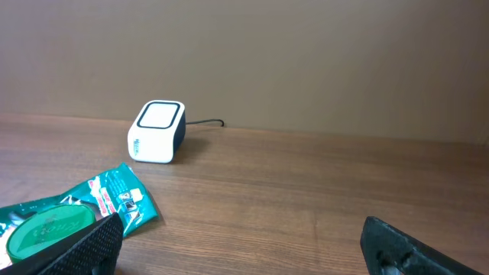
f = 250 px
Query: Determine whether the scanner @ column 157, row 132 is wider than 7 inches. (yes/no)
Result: no
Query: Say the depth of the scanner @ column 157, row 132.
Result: I'd estimate 18.1 inches.
